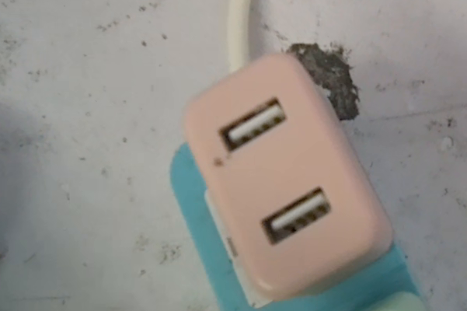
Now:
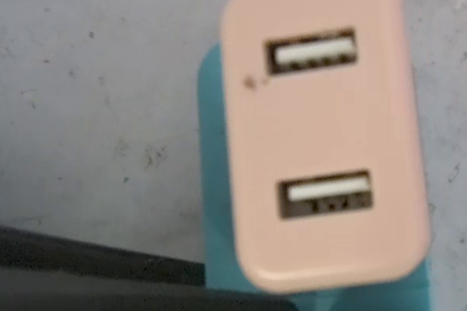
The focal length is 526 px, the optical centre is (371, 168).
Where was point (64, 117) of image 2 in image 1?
[93, 210]
